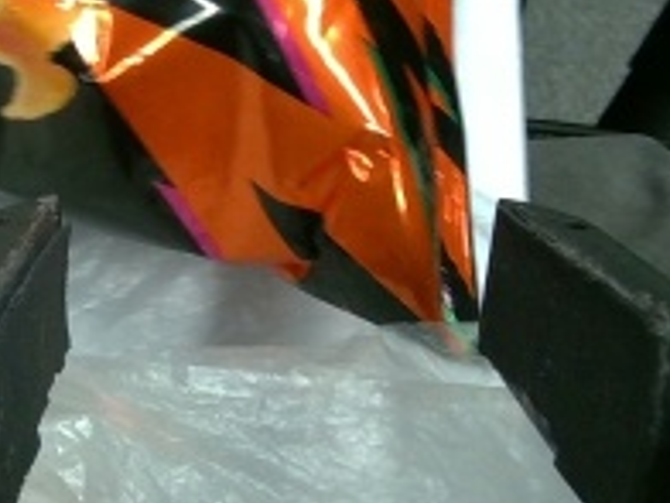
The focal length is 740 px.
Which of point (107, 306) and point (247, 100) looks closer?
point (247, 100)

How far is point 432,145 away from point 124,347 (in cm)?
8.0

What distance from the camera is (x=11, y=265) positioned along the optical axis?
0.08 meters

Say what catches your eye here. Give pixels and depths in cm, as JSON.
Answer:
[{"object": "snack bag", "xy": [206, 15], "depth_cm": 9.7}]

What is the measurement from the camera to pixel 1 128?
0.350 ft

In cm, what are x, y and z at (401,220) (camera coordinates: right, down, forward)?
(1.0, -0.5, 11.9)

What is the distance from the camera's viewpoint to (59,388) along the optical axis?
152 millimetres

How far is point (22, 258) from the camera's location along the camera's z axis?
7.8cm

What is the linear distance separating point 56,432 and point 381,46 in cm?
10.0

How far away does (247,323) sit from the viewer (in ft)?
0.55

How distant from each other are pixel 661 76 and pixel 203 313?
39.5 centimetres

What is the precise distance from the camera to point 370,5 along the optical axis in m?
0.12

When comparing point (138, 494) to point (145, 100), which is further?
point (138, 494)

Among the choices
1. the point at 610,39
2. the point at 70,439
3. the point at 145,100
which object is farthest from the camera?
the point at 610,39

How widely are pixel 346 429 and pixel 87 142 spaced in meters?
0.09

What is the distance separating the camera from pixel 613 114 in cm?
52.7

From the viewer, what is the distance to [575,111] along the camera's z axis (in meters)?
1.12

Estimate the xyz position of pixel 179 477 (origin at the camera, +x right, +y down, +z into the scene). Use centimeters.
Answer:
(-3.2, 4.6, 15.2)
